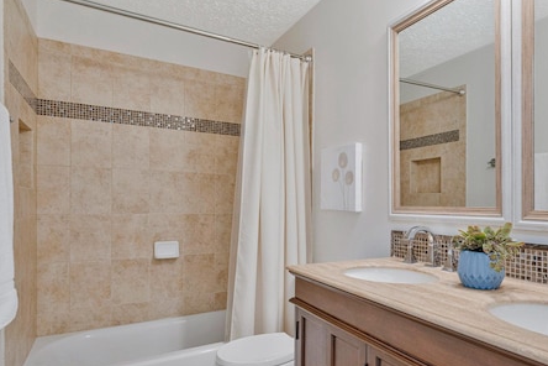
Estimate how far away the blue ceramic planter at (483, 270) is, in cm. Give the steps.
Edge pixels: (457, 270), (505, 270)
Real span ≈ 14.4 cm
Span in the image = 505 - 457 = 48 px
Focal length ≈ 350 px
Distance from the camera = focal length · real span / span in the image = 350 · 14.4 / 48 = 105.0 cm
